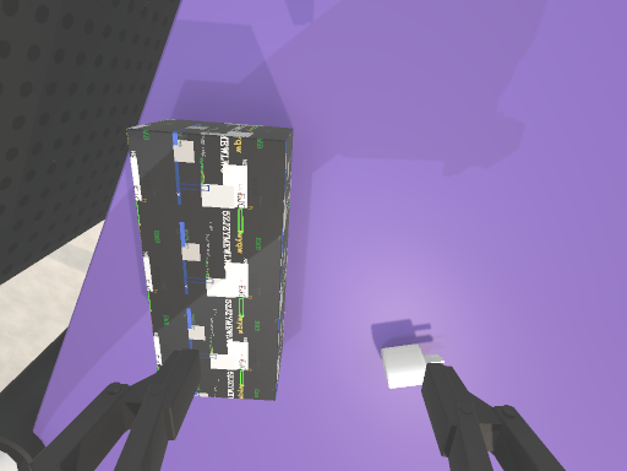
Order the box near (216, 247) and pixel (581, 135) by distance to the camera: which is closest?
the box near (216, 247)
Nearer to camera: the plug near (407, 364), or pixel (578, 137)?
pixel (578, 137)
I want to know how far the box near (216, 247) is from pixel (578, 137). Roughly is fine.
approximately 27cm
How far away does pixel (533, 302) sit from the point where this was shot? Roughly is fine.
approximately 31cm
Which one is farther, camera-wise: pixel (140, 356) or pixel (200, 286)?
pixel (140, 356)
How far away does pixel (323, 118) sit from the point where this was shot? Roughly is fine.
approximately 25cm
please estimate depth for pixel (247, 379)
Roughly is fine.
approximately 27cm
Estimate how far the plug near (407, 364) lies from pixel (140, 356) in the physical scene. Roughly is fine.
approximately 25cm
